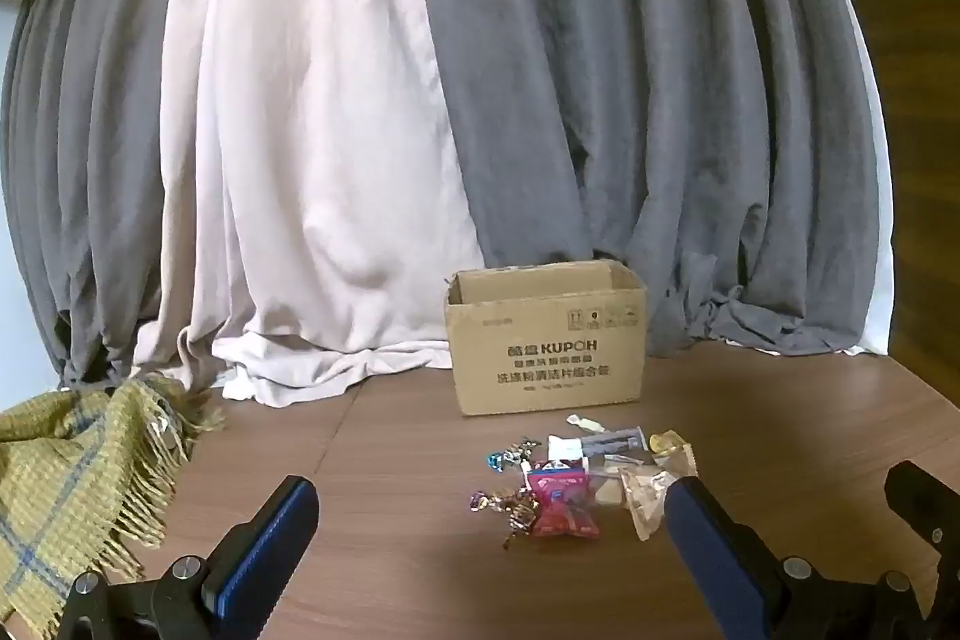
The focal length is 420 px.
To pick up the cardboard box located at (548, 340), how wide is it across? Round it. around 23cm
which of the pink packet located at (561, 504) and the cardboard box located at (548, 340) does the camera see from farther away the cardboard box
